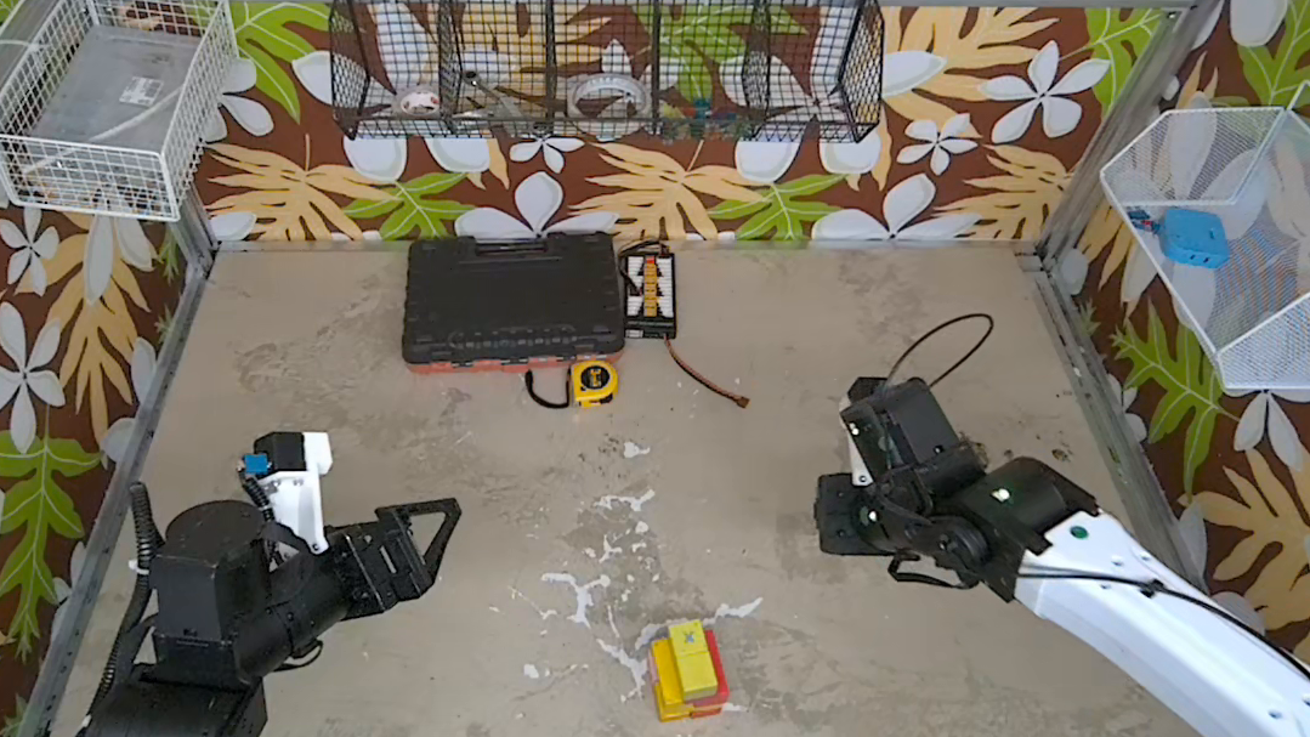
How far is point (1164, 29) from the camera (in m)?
0.995
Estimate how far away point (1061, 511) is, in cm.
55.2
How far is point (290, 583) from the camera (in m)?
0.604
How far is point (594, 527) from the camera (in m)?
0.965
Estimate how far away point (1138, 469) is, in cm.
106.8
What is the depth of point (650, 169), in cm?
116.7
